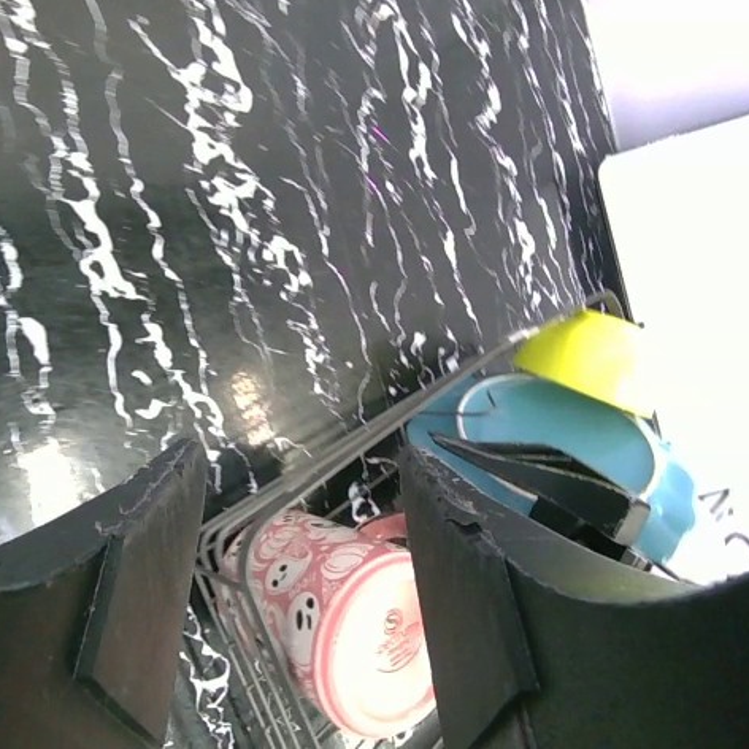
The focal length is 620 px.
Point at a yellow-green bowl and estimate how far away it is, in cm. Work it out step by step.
Position in the image: (594, 353)
Edge pixels: (540, 331), (652, 376)
Size in the image = √((652 − 540)² + (376 − 331)²) = 121 px
True size ≈ 9.1 cm
Distance = focal length × true size / size in the image = 620 × 9.1 / 121 = 46.6 cm
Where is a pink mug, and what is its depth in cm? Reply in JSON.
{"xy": [334, 589], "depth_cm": 29.0}
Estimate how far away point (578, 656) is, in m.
0.06
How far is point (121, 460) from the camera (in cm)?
36.1
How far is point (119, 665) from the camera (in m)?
0.08
